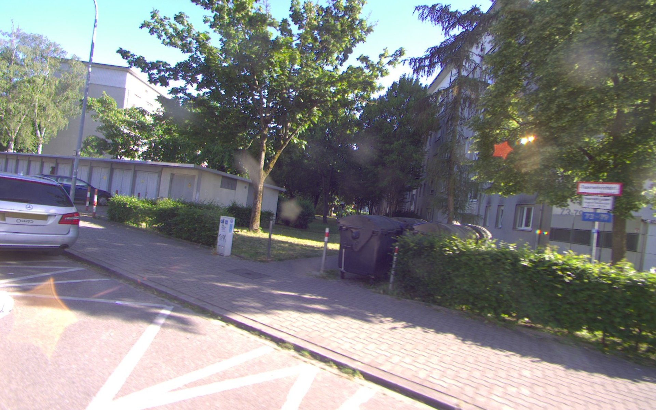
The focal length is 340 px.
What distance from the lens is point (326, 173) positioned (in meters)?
39.2

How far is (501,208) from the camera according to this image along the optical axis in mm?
19985

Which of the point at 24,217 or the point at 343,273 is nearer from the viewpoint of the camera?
the point at 24,217

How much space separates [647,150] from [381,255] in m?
5.80

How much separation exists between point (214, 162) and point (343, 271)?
24.0 meters

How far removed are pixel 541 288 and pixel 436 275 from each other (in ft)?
5.23

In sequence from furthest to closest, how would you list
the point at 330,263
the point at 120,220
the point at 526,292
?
the point at 120,220 → the point at 330,263 → the point at 526,292

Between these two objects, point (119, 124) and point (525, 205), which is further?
point (119, 124)

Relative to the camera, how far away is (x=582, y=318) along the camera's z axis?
5.07 meters

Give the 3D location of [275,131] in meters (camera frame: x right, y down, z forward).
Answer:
(-2.38, -3.55, 14.93)

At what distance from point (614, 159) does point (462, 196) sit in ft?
25.7

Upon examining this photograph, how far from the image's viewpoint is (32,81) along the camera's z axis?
35.1 meters

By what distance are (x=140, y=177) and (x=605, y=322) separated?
72.6 ft

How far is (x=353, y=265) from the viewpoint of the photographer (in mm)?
7230

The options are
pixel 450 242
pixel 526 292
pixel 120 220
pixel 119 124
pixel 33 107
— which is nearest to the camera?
pixel 526 292

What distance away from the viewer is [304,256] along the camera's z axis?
10001 millimetres

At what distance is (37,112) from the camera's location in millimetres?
39061

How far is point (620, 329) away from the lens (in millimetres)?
4737

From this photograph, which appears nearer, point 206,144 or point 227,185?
point 206,144

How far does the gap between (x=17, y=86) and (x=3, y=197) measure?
151ft

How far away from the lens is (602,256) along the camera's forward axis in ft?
39.4

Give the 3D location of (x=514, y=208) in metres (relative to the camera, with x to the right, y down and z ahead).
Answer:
(9.98, -0.32, 18.18)

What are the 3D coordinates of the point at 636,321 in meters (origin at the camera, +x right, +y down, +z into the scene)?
(4.25, 1.42, 4.66)
